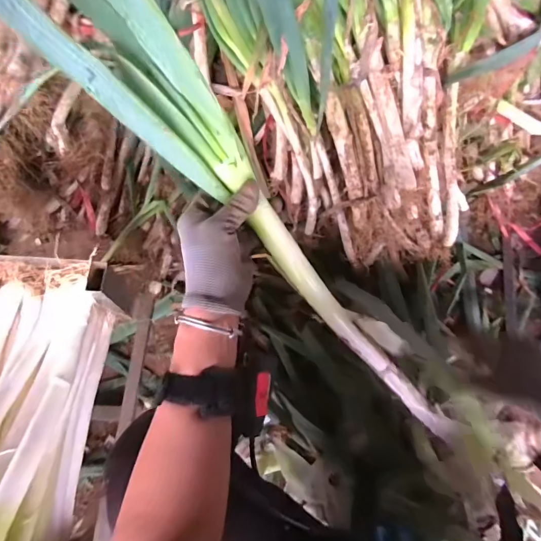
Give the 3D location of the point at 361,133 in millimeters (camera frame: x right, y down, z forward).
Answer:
(158, -238, 603)

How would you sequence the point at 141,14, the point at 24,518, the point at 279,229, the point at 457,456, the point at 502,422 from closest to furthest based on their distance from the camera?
the point at 141,14, the point at 279,229, the point at 24,518, the point at 457,456, the point at 502,422

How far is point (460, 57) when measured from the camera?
550 mm

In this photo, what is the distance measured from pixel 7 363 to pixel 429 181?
673 mm

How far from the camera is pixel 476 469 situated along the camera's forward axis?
508mm

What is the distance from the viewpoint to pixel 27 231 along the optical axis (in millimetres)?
795

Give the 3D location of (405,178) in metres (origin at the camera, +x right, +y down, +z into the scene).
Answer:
(0.220, -0.152, 0.572)

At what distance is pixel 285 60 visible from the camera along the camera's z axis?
0.58 m

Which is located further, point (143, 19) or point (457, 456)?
point (457, 456)

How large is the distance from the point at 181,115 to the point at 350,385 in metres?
0.47

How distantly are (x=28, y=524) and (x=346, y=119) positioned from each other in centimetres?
67.3

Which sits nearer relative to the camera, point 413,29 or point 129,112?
point 129,112

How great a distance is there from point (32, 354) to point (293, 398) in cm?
39.2

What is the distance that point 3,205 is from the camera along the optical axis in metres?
0.69

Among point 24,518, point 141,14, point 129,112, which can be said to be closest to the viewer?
point 141,14

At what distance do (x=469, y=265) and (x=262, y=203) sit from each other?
60.8 centimetres

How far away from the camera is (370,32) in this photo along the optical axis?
1.779ft

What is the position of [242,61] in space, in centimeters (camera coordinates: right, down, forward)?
(-5.1, -39.3, 65.4)

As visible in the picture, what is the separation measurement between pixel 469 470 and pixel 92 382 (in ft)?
1.77

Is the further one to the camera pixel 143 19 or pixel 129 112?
pixel 129 112

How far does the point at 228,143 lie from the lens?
32.4 centimetres

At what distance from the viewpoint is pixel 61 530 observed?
0.51 metres

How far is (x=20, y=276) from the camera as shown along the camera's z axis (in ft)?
1.64
